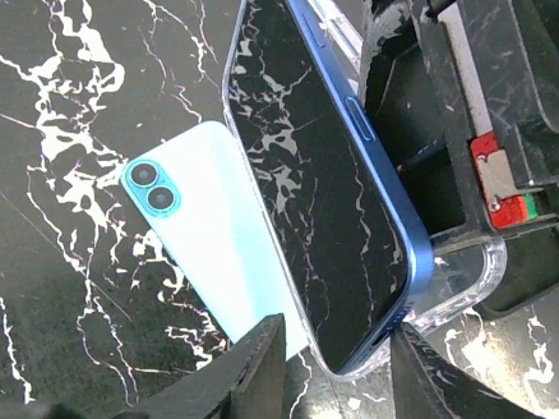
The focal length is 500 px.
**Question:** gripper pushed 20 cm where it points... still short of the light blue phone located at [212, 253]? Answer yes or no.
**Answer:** No.

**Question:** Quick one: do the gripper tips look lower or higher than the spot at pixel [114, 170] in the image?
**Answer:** Lower.

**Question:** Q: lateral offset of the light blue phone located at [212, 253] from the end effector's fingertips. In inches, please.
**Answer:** 2.9 in left.

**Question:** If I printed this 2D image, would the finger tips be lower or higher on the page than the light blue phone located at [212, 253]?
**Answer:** Lower.

